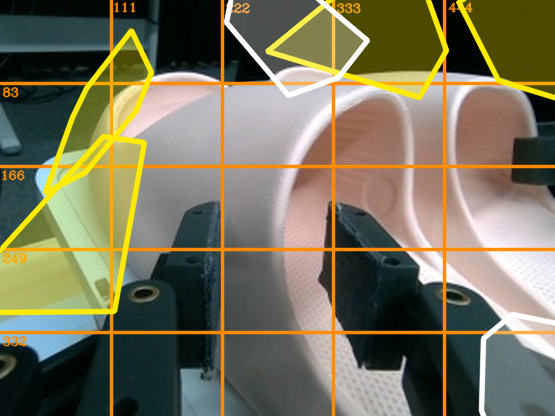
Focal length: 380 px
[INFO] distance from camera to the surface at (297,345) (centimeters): 9.5
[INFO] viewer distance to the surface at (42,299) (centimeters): 31.6
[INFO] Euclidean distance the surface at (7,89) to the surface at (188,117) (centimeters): 207.1
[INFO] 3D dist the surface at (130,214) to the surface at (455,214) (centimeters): 13.3
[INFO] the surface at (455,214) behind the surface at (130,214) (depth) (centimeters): 3.0
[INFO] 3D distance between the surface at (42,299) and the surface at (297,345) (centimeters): 31.2
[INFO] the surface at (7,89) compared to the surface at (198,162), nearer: surface at (198,162)
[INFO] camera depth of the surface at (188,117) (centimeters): 13.5
